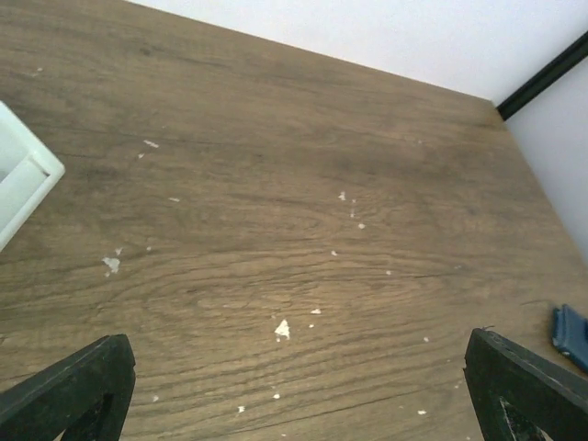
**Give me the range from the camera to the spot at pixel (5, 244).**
26.0 cm

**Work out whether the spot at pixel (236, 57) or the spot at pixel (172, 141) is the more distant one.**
the spot at pixel (236, 57)

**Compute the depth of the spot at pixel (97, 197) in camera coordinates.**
32.8 cm

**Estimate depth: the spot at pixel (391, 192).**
50.8 cm

